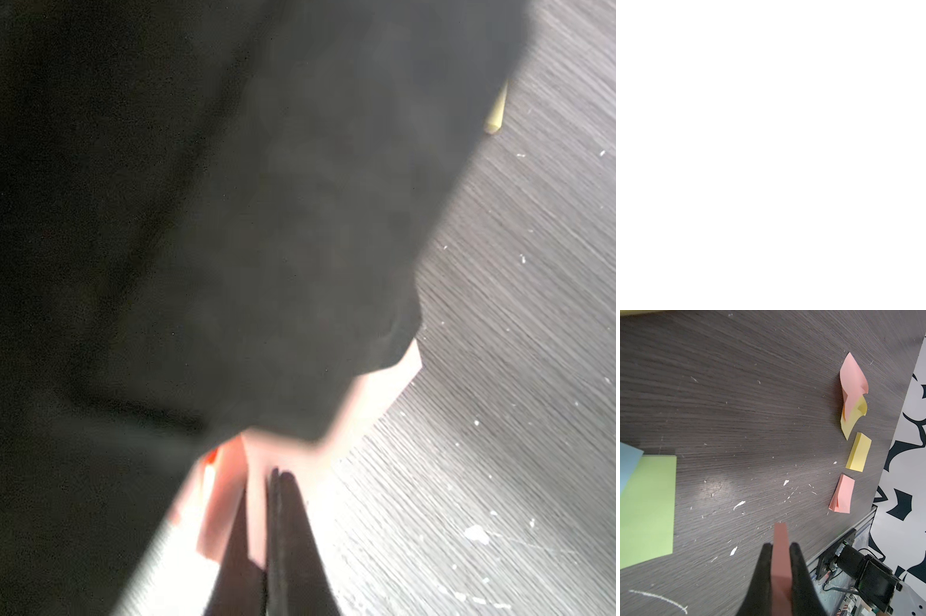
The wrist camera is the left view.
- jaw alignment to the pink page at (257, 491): 4 mm left / 13 mm up
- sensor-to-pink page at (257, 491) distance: 81 mm
